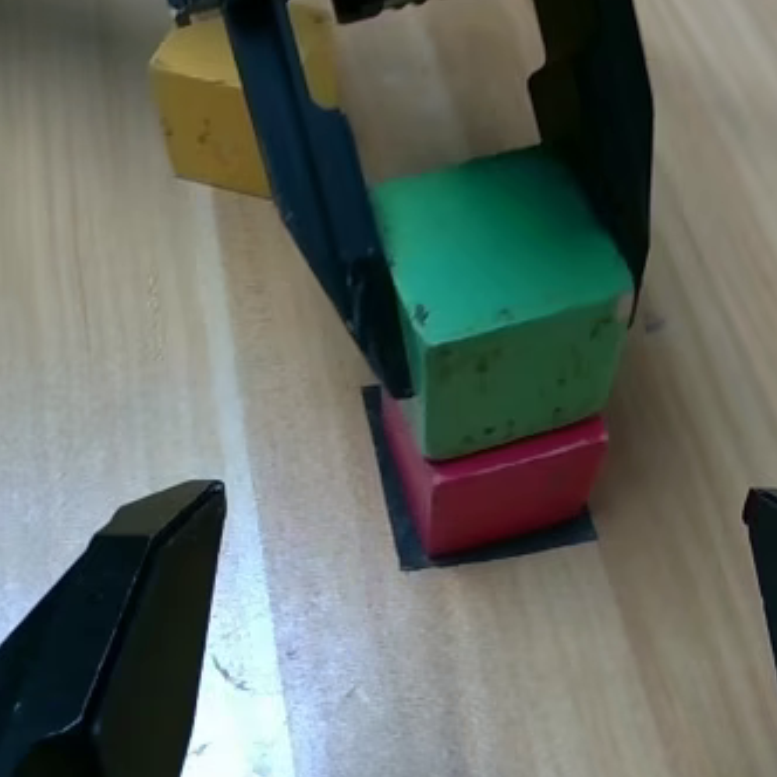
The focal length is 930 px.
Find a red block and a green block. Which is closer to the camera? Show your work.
Red block: pixel (492, 483), depth: about 20.3 cm
Green block: pixel (506, 298), depth: about 16.8 cm
Compare the depths: 16.8 < 20.3
Closer to the camera: green block
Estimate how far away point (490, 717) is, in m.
0.208
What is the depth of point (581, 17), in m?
0.173
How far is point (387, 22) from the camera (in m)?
0.325
